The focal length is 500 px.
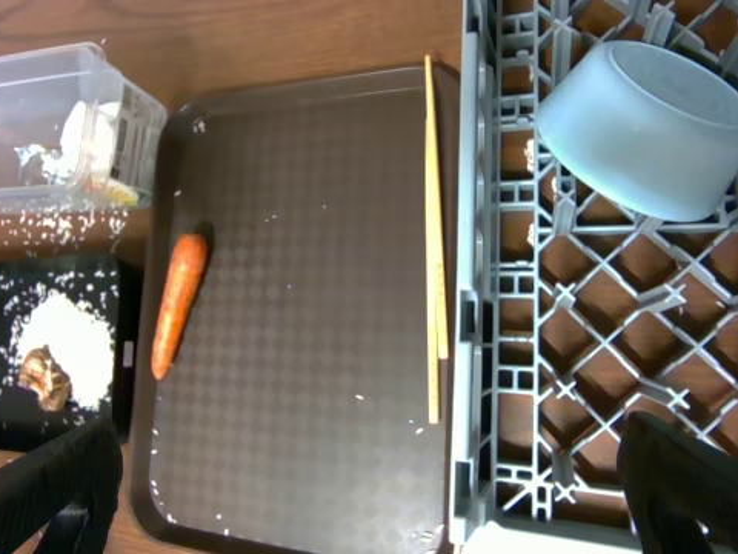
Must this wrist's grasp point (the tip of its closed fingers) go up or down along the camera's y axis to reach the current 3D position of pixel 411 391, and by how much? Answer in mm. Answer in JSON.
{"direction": "down", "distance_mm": 54}

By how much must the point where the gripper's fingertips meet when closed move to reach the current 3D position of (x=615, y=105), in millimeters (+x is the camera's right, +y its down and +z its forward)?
(126, -121, 157)

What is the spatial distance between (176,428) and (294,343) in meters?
0.142

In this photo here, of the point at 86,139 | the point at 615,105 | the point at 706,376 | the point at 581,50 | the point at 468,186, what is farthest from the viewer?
the point at 86,139

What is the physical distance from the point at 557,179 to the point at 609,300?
0.092 meters

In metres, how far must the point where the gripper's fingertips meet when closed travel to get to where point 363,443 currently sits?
0.313

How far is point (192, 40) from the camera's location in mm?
509

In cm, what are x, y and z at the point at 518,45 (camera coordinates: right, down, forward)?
(11.5, -17.8, 38.2)

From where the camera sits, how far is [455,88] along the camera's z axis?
397 mm

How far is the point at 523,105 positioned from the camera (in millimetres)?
376

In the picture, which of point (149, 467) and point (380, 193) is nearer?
point (380, 193)

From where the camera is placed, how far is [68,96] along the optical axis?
502 millimetres

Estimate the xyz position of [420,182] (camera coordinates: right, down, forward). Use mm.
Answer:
(42, -77, 404)

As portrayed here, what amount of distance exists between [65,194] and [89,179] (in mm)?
44

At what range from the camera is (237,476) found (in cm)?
42.5

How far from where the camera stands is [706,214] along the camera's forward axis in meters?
0.273

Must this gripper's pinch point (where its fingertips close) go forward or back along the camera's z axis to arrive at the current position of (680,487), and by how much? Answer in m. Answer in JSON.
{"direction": "back", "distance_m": 0.017}

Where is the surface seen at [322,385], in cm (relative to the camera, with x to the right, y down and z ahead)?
(-3.9, 8.9, 41.0)

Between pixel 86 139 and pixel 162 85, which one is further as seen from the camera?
pixel 162 85

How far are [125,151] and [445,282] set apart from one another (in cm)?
31.1

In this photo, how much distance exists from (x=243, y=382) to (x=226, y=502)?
0.102 meters

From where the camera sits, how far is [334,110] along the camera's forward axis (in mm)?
440

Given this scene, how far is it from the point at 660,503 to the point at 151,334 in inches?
17.93

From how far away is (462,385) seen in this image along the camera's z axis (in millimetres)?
278

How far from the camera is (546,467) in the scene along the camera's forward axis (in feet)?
1.114

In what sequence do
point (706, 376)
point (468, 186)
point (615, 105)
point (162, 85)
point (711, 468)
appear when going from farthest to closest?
1. point (162, 85)
2. point (706, 376)
3. point (468, 186)
4. point (615, 105)
5. point (711, 468)

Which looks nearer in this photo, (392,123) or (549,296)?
(549,296)
